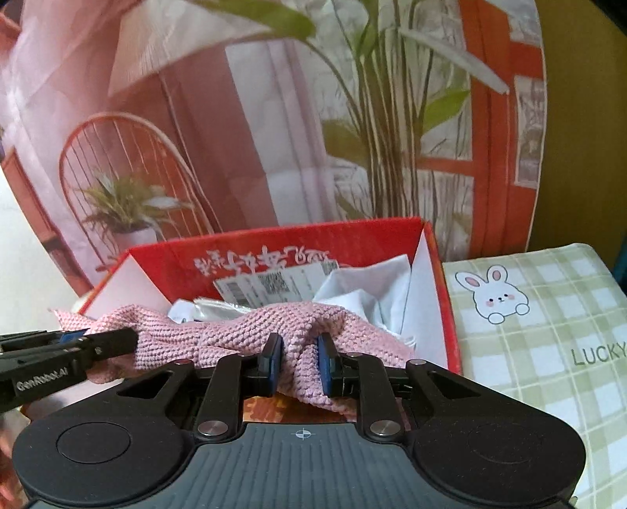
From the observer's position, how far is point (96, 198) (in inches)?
19.21

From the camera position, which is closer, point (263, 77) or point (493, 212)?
point (263, 77)

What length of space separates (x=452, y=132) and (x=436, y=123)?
0.023 m

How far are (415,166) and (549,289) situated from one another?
0.228 meters

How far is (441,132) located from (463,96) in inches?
2.19

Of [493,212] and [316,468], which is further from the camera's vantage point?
[493,212]

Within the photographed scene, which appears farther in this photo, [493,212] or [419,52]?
[493,212]

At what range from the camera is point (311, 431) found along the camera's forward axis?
0.057m

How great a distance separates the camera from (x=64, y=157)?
16.94 inches

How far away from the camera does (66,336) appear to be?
0.163 m

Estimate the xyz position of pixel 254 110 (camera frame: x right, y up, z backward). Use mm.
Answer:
(-57, 205, -327)

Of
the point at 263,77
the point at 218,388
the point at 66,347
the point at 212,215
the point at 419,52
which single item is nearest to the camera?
the point at 218,388

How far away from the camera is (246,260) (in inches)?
10.14

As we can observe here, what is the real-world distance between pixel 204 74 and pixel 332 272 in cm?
30.2

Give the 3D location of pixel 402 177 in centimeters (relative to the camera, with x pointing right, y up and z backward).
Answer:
(13.0, 12.1, -34.2)

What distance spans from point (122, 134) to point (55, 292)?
823mm

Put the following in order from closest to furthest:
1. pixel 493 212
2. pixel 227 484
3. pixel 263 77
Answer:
pixel 227 484 → pixel 263 77 → pixel 493 212

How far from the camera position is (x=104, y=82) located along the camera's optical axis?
1.031ft

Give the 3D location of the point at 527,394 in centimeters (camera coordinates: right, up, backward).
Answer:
(20.1, -10.7, -18.3)

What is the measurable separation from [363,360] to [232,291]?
214mm

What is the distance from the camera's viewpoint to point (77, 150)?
0.415 meters

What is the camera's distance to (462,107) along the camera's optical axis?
0.258 m

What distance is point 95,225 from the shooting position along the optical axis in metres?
0.546
